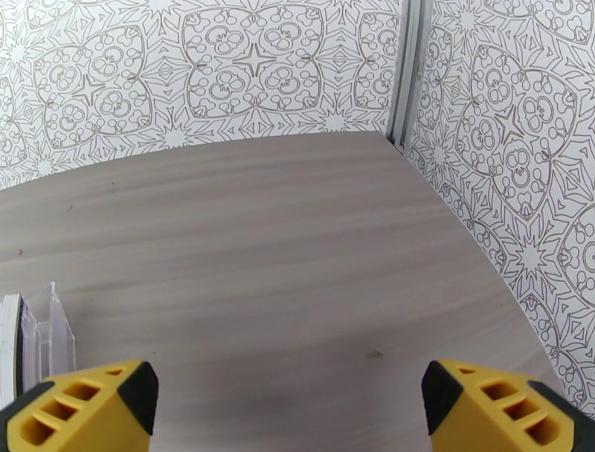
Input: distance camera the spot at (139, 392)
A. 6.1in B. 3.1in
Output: B.
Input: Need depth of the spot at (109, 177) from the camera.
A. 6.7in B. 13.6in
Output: B.
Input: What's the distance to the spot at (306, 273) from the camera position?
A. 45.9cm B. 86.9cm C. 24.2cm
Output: C.
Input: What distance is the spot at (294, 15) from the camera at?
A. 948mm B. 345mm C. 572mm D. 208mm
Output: B.
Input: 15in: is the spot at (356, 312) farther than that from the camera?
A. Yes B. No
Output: B.
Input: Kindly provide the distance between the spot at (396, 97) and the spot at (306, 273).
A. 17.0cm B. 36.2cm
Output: B.
